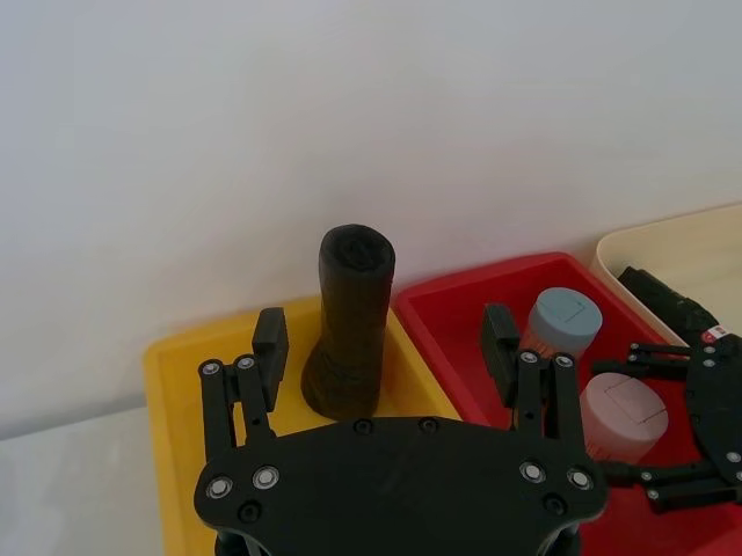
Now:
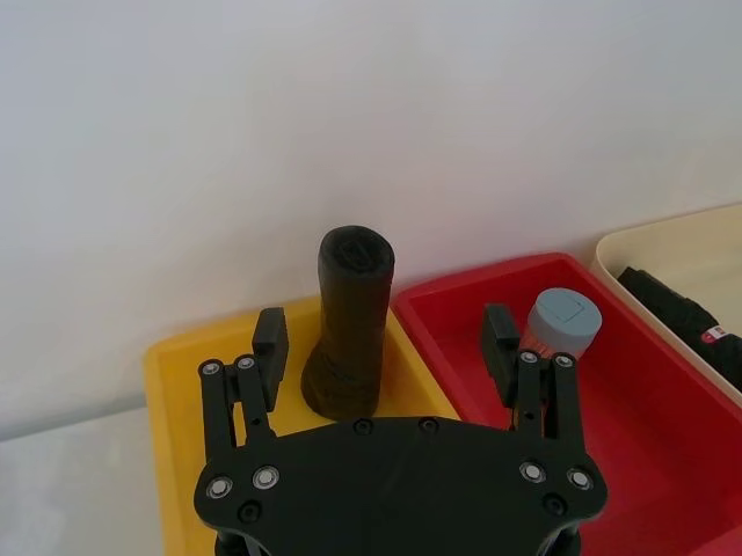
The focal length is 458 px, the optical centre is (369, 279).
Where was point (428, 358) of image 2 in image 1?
[428, 358]
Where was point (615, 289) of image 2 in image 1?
[615, 288]
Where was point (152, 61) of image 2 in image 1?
[152, 60]
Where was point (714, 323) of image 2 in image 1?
[715, 323]
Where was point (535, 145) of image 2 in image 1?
[535, 144]
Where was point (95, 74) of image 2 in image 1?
[95, 72]
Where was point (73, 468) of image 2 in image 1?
[72, 468]
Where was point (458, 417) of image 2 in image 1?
[459, 417]
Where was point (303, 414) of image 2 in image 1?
[303, 413]
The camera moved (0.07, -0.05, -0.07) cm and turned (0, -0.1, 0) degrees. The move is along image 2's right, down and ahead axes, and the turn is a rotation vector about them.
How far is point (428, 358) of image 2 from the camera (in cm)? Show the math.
In image 1: (428, 358)
Lens distortion: small
Corrected for the turn = (428, 358) rotated by (0, 0.1, 0) degrees = (429, 358)
Parallax in x = 429 - 428 = 1 px, too small to triangulate
Depth ≈ 34.0 cm
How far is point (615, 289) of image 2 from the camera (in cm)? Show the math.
In image 1: (615, 288)
Lens distortion: small
Corrected for the turn = (615, 288) rotated by (0, 0.1, 0) degrees = (616, 288)
Parallax in x = 616 - 615 = 1 px, too small to triangulate
Depth ≈ 39.8 cm
